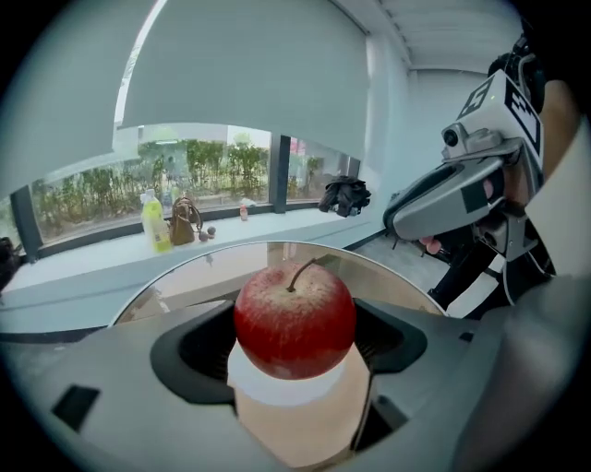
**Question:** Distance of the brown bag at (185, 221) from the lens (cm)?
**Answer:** 48.3 cm

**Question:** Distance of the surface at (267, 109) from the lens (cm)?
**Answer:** 67.1 cm

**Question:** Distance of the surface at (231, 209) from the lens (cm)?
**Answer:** 89.1 cm

